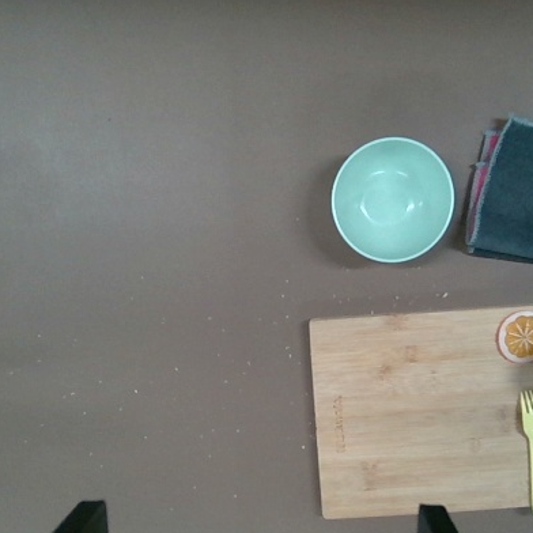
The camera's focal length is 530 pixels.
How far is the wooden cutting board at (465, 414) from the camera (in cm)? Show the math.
Real span ≈ 23.6 cm
Edge pixels: (459, 310), (472, 509)
Span in the image = √((472 - 459)² + (509 - 310)²) = 199 px
Depth = focal length · real span / span in the image = 530 · 23.6 / 199 = 62.9 cm
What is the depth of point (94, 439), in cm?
61.9
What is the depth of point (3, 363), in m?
0.60
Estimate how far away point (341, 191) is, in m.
0.53
